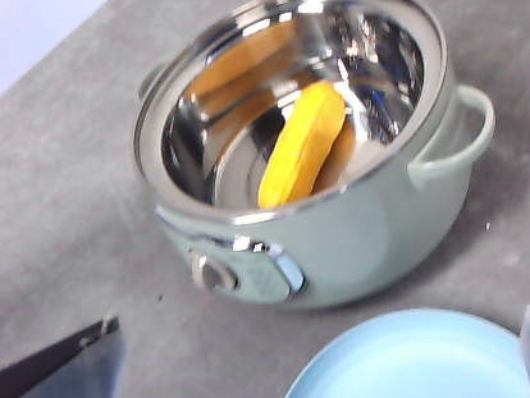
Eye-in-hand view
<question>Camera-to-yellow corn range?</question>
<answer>The estimated depth of the yellow corn from the camera is 0.447 meters.</answer>
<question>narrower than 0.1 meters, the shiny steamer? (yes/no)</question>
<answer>No</answer>
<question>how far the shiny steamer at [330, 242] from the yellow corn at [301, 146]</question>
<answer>The distance of the shiny steamer from the yellow corn is about 0.110 meters.</answer>
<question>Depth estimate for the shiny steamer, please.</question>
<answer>The distance between the lens and the shiny steamer is 0.366 meters.</answer>
